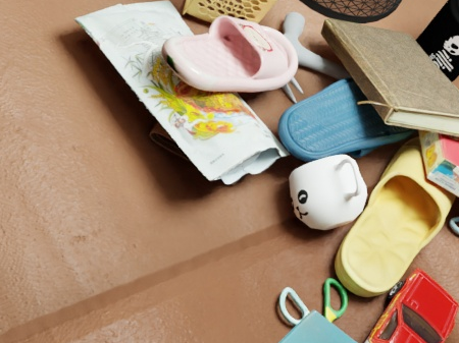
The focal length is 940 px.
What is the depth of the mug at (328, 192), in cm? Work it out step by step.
Endpoints: (289, 192), (368, 193)
Physical size ~ 9.3 cm
Size in pixels = sqrt((368 - 289)**2 + (193 - 192)**2) = 79 px
Distance from the camera = focal length * physical size / size in pixels = 940 * 9.3 / 79 = 110.7 cm
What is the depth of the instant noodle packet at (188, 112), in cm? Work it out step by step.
Endpoints: (118, 5), (253, 174)
Physical size ~ 25.7 cm
Size in pixels = sqrt((253 - 118)**2 + (174 - 5)**2) = 216 px
Distance from the camera = focal length * physical size / size in pixels = 940 * 25.7 / 216 = 111.8 cm
